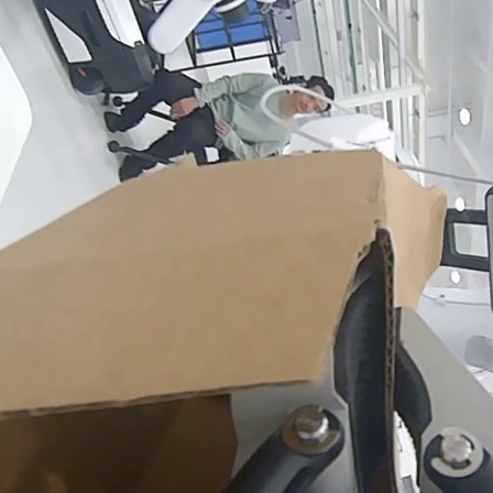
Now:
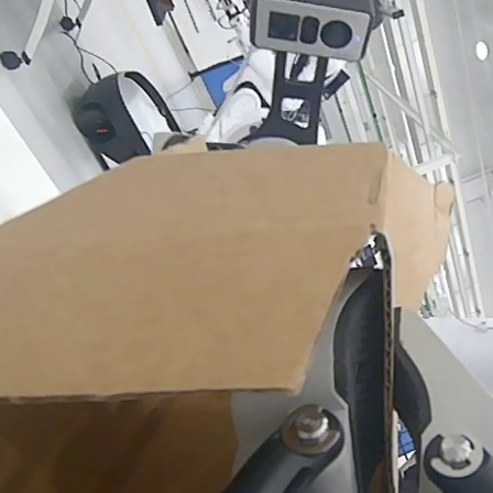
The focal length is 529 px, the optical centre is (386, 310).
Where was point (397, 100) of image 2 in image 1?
[376, 14]
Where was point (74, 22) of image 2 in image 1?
out of view
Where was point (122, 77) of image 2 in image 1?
out of view
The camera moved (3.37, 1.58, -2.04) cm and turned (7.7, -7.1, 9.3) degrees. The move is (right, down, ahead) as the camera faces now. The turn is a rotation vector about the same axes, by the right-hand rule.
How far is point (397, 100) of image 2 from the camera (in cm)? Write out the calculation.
Same point in image 1: (376, 14)
Lens distortion: too large to triangulate
Depth by eye ≈ 642.0 cm
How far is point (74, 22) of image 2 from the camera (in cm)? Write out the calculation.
Same point in image 1: out of view, so can't triangulate
Depth by eye ≈ 251.1 cm
